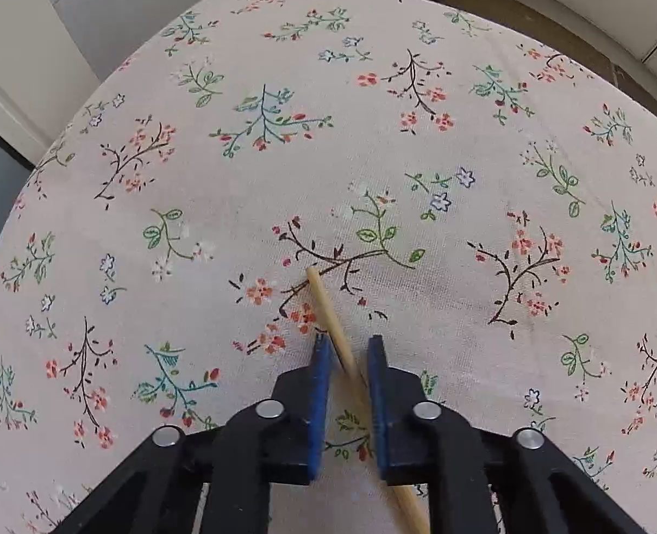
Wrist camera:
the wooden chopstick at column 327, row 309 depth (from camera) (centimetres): 13
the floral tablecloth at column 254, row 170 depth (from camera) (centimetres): 15
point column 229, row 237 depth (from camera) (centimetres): 14
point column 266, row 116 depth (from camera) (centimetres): 16
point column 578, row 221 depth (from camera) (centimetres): 14
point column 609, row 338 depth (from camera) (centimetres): 13
